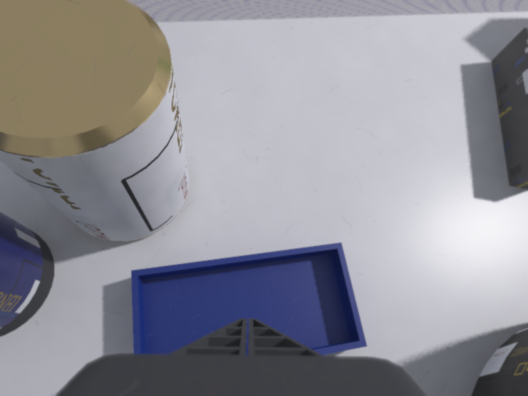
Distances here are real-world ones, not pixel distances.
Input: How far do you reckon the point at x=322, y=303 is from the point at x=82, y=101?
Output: ~6.3in
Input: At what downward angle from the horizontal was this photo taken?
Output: ~67 degrees
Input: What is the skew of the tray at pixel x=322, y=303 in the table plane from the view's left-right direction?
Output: ~9 degrees
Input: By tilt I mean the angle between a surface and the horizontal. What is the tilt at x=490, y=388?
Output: ~77 degrees
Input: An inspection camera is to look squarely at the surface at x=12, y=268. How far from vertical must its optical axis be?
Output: ~90 degrees
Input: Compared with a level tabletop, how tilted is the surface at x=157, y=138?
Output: ~90 degrees
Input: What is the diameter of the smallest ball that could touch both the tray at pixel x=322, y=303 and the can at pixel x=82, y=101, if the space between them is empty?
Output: ~0.8in
